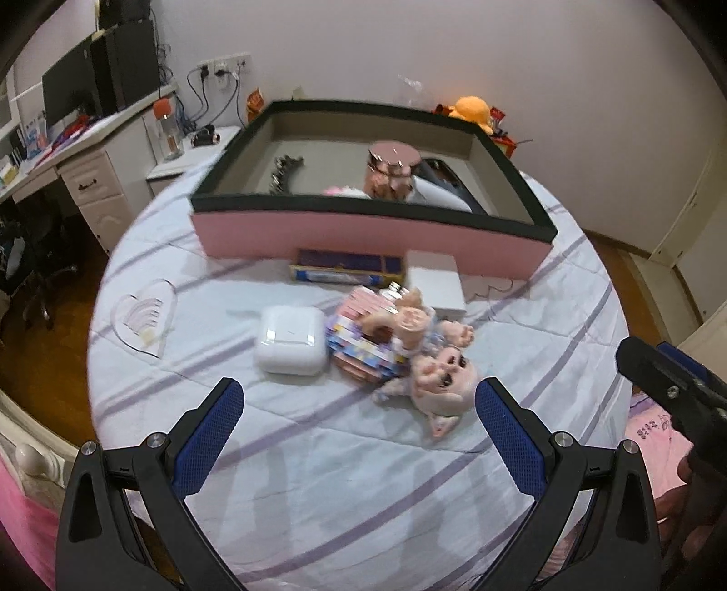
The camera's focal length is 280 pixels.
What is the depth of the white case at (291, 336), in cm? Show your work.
Real size ~ 4.1 cm
Opposite edges: (290, 375), (293, 306)
Size in the image = sqrt((293 - 290)**2 + (375 - 306)**2) = 69 px
Distance = focal length * real size / size in the image = 280 * 4.1 / 69 = 16.6 cm
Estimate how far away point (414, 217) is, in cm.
17.8
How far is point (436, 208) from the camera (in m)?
0.172
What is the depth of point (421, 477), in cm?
12.6
